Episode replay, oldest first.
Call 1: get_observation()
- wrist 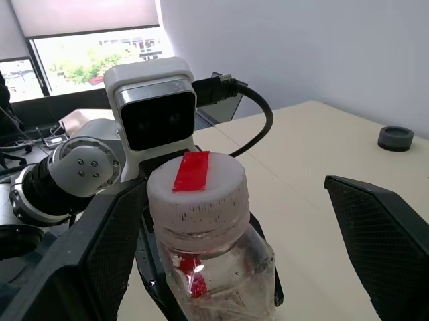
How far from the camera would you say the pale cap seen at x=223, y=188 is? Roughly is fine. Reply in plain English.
9 cm.
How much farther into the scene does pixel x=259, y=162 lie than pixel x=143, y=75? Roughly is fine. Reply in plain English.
About 45 cm.
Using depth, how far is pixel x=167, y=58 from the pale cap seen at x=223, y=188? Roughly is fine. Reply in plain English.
I'd say 9 cm.
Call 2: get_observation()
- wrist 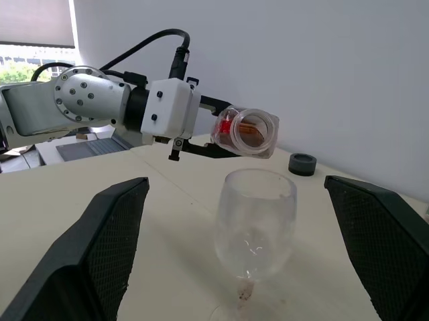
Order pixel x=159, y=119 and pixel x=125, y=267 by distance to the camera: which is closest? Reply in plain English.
Closer: pixel x=125, y=267
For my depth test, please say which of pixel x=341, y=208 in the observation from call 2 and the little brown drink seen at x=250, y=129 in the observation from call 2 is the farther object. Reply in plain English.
The little brown drink seen at x=250, y=129 in the observation from call 2 is the farther one.
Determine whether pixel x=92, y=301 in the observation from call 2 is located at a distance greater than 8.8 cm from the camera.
No
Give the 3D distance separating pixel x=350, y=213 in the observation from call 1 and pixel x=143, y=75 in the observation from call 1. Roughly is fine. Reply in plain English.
Around 12 cm, point to point.
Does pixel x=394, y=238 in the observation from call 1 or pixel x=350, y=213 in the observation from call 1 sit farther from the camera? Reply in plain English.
Looks like pixel x=350, y=213 in the observation from call 1.
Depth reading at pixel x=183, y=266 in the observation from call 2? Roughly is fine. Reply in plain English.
35 cm, roughly.
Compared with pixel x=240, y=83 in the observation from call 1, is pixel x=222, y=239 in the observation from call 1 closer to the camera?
Yes
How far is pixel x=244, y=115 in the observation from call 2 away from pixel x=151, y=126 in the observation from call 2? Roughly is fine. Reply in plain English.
Best guess: 9 cm.
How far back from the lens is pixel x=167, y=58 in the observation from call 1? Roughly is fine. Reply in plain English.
It's about 15 cm away.
